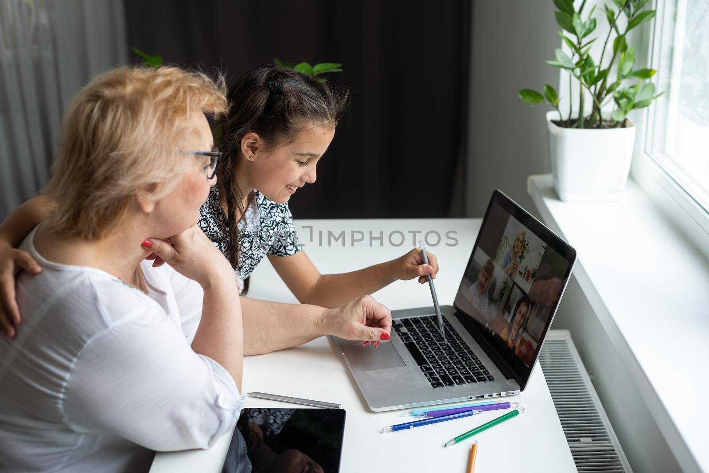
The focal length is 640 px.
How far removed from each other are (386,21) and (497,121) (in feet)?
2.06

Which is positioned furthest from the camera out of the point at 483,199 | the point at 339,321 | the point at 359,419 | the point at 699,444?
the point at 483,199

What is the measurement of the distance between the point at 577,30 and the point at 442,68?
1281 millimetres

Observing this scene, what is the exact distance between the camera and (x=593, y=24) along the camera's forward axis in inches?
55.8

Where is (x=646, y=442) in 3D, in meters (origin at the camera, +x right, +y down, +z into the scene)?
(0.52, 0.36, 1.13)

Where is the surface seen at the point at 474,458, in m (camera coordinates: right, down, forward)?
(0.15, 0.28, 0.82)

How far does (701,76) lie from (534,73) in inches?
25.9

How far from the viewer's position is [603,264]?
3.95ft

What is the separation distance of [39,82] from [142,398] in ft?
7.51

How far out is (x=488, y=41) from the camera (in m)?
2.44

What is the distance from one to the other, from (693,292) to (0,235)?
3.59ft

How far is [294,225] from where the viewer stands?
5.40 feet

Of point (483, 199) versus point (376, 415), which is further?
point (483, 199)

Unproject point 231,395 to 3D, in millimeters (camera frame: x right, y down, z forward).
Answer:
(-161, 209, 843)

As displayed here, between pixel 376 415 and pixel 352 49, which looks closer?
pixel 376 415

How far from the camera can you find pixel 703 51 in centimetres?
129

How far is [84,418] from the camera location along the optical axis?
2.48ft

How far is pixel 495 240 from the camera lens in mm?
1123

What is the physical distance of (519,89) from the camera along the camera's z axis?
6.85 ft

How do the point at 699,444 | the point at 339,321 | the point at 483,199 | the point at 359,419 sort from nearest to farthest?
1. the point at 699,444
2. the point at 359,419
3. the point at 339,321
4. the point at 483,199

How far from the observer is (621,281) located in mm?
1139

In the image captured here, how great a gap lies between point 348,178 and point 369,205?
0.16m

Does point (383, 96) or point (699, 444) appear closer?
point (699, 444)
